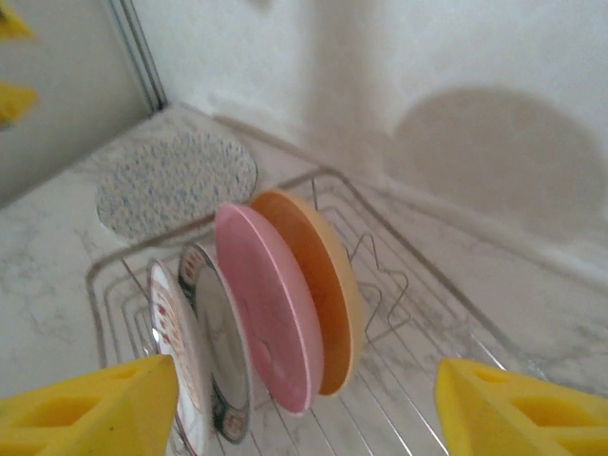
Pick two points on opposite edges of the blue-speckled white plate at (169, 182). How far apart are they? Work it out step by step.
True size ≈ 25.0 cm
Edges: (97, 208), (246, 150)
Apparent size = √((246 - 97)² + (208 - 150)²) = 160 px
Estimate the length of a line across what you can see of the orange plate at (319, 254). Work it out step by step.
True size ≈ 15.3 cm
Edges: (286, 193), (352, 374)
Apparent size = √((352 - 286)² + (374 - 193)²) = 193 px
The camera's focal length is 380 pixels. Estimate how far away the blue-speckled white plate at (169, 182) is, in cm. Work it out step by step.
Depth = focal length × true size / apparent size = 380 × 25.0 / 160 = 59.4 cm
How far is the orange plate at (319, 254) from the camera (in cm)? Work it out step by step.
Depth = focal length × true size / apparent size = 380 × 15.3 / 193 = 30.1 cm
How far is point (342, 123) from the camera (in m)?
0.540
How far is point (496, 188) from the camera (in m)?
0.452
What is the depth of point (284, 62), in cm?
53.1
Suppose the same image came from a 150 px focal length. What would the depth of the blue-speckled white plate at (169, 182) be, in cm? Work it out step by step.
Depth = focal length × true size / apparent size = 150 × 25.0 / 160 = 23.4 cm
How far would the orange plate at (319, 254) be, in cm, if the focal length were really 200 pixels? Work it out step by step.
Depth = focal length × true size / apparent size = 200 × 15.3 / 193 = 15.9 cm
